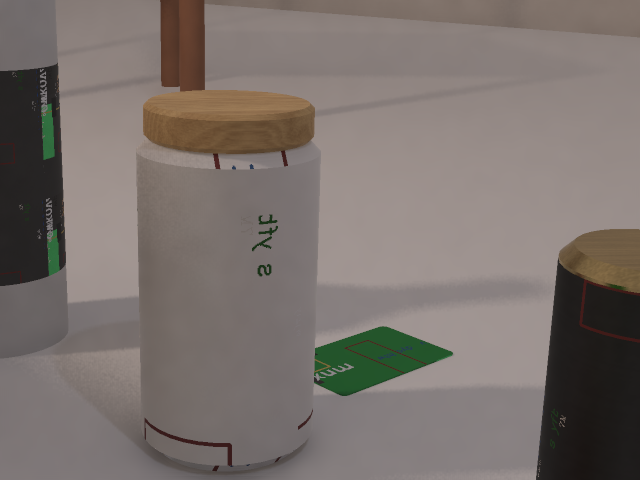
Say whether the jar at 227,275 sits closer to the lens than the card at 371,359 does.
(1) Yes (2) No

(1) Yes

Say whether the spot at 16,189 sits closer to the lens than the spot at 184,387 does.
(1) Yes (2) No

(2) No

Say whether the spot at 149,399 sits closer to the lens than the spot at 338,394 does.
(1) No (2) Yes

(2) Yes

Estimate the camera's range to the spot at 65,286.
(1) 57.0cm (2) 27.2cm (3) 39.4cm

(1) 57.0cm

how far is it the spot at 27,18 to the spot at 65,286
(1) 102.0cm (2) 53.7cm (3) 14.9cm (4) 28.3cm

(3) 14.9cm

